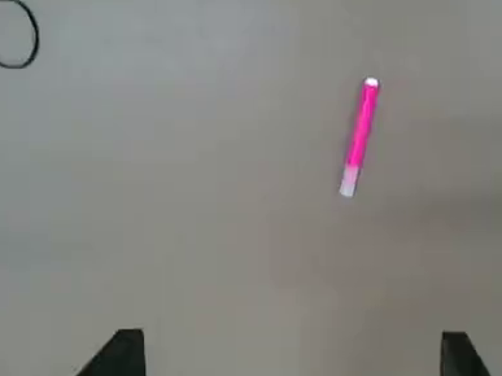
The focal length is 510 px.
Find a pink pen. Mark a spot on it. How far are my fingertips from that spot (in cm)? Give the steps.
Where the fingertips would meet: pixel (296, 339), depth ≈ 15.6 cm
Pink pen: pixel (370, 90), depth ≈ 54.6 cm
Ahead = object depth − fingertip depth = 54.6 − 15.6 = 39.0 cm
Right of the fingertips ≈ 6.0 cm
Down from the fingertips ≈ -14.4 cm
Total distance = √(ahead² + right² + down²) = √(39.0² + 6.0² + (-14.4)²) = 42.0 cm
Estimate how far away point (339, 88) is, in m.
0.556
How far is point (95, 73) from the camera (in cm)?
56.1
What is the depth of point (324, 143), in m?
0.568
